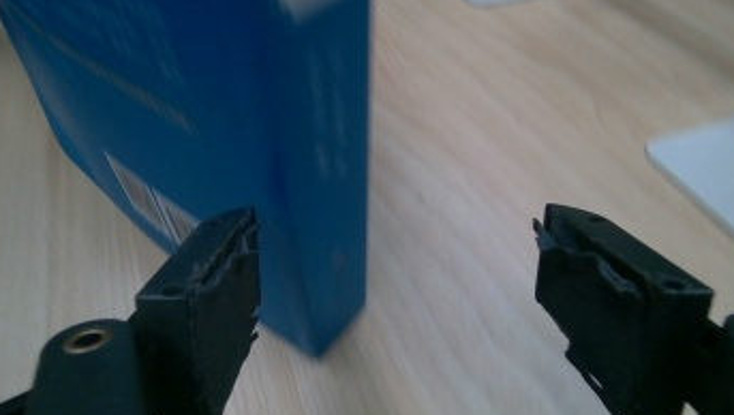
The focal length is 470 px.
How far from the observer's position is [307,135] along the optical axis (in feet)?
0.343

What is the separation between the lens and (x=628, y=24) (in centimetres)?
30.7

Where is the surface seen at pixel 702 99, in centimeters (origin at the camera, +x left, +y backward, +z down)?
(-18.4, -25.5, -5.9)

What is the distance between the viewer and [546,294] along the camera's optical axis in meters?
0.093

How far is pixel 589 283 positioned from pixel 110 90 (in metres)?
0.137

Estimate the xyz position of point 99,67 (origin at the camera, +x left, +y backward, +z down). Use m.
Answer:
(0.076, -0.130, -0.040)

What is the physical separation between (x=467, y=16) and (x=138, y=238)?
0.814 feet

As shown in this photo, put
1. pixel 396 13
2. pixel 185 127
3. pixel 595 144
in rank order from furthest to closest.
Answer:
pixel 396 13 → pixel 595 144 → pixel 185 127

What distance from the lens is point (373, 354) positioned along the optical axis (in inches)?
6.31

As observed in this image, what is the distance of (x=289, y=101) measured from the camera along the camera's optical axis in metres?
0.096

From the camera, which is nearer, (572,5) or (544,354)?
(544,354)

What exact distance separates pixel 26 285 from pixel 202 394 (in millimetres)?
150

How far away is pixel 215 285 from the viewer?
0.070 m

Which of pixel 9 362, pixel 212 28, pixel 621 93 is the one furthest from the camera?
pixel 621 93

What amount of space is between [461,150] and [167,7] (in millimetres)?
168

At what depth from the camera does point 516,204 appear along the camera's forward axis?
20.4 centimetres

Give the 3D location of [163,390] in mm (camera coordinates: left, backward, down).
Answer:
(29, -67, 26)

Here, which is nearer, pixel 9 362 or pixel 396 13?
pixel 9 362

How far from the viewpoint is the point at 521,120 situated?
24.1cm

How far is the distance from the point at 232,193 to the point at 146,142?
0.049 metres

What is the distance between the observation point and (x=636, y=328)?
6.9 centimetres

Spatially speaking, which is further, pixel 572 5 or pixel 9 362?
pixel 572 5
